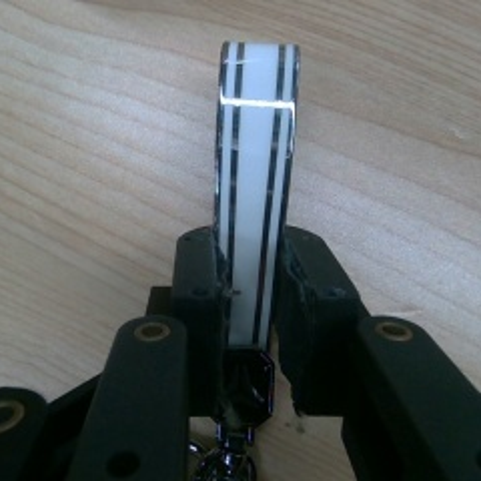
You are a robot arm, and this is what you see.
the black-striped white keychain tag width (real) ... 1.4 cm
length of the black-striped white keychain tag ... 6.0 cm
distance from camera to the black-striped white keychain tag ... 8.0 cm
